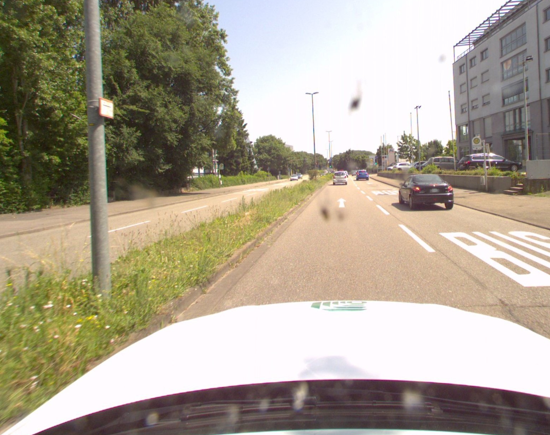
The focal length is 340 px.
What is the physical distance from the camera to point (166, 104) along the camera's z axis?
27071 mm

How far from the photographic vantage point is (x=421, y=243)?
6.93m

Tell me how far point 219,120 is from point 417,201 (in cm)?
2494

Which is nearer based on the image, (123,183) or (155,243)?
(155,243)

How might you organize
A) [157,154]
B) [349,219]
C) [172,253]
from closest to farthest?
1. [172,253]
2. [349,219]
3. [157,154]

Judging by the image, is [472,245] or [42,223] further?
[42,223]

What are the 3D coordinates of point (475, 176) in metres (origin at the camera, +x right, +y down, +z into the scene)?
(12.41, -2.37, 19.47)

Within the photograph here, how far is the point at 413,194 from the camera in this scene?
41.3ft

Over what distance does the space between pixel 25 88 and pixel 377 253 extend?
19389 mm

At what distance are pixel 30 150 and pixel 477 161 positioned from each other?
27.3 metres

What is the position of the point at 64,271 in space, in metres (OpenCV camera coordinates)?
(-2.39, 0.58, 4.65)

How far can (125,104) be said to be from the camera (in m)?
25.4

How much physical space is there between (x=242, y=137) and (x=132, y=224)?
65.6 m

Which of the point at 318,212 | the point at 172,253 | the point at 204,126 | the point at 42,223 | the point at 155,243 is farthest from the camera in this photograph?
the point at 204,126

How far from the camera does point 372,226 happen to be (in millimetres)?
9353

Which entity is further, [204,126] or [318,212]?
[204,126]

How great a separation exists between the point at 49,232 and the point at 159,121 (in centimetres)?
1469

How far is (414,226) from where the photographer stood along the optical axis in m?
9.09

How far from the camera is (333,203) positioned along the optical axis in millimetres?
16745

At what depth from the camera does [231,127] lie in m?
32.2

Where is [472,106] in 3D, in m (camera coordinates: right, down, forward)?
(27.47, -14.95, 42.56)

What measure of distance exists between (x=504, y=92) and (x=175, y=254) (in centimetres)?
4318

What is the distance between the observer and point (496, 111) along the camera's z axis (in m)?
36.8
